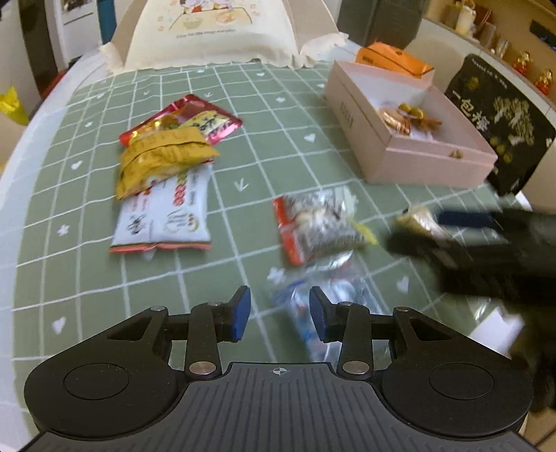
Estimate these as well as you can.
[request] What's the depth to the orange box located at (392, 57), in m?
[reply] About 0.395 m.
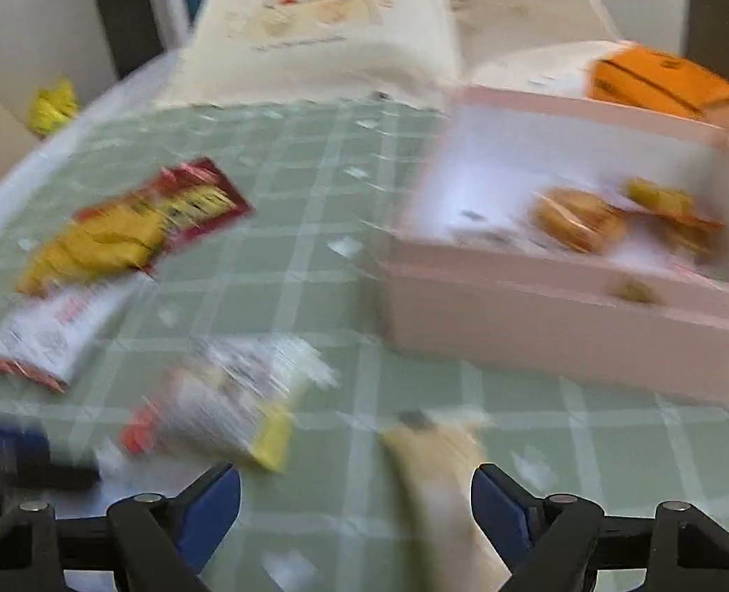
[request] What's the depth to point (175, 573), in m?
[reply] About 0.062 m.
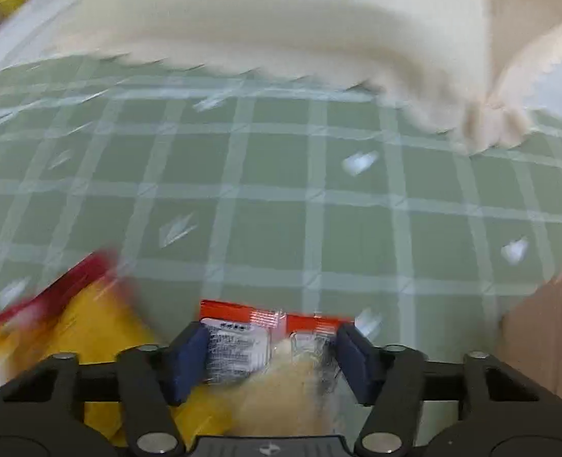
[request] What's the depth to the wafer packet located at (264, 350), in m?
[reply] About 0.127 m.
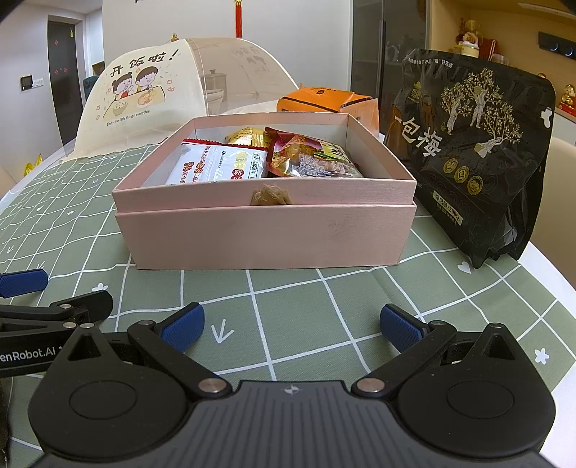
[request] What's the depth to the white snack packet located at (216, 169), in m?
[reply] About 0.199 m.
